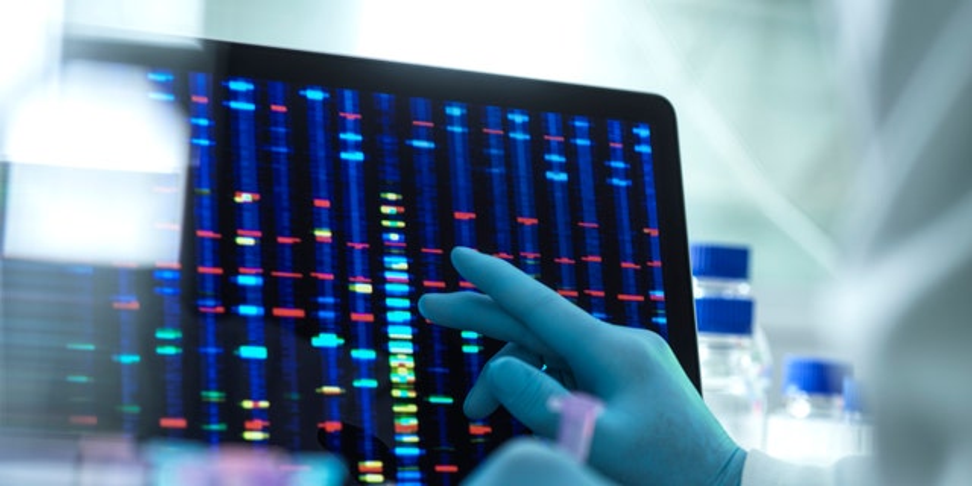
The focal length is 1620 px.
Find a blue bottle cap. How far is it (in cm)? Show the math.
Pixel: (814, 375)
Edges: (784, 374), (848, 375)
Size in pixels = √((848 - 784)² + (375 - 374)²) = 64 px
Physical size ≈ 4.8 cm
Depth = focal length × physical size / size in pixels = 1620 × 4.8 / 64 = 121.5 cm
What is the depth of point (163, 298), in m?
0.80
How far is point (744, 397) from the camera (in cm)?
129.0
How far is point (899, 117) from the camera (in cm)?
60.7
